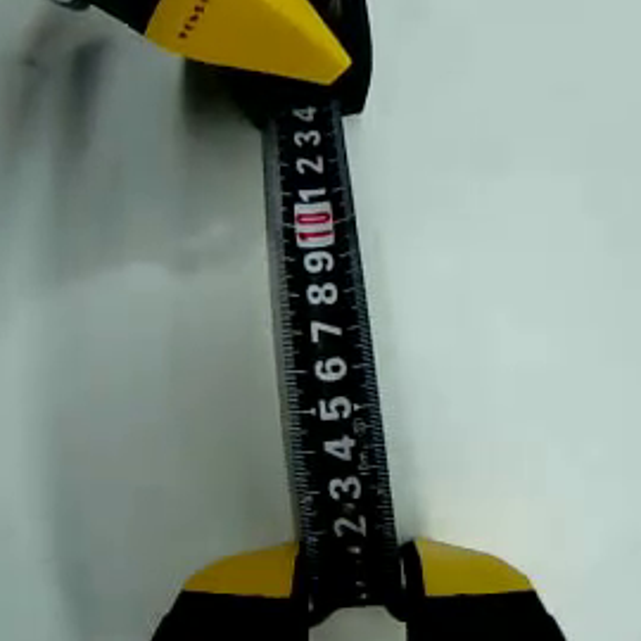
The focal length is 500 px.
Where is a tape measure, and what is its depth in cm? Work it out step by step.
Location: (333, 414)
Endpoints: (279, 365), (371, 353)
Size in the image = √((371 − 279)² + (365 − 353)²) = 93 px
Real size ≈ 2.2 cm
Depth = focal length × real size / size in the image = 500 × 2.2 / 93 = 11.8 cm
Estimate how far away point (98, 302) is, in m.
0.145
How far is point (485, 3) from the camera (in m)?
0.171
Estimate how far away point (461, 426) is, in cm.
13.2
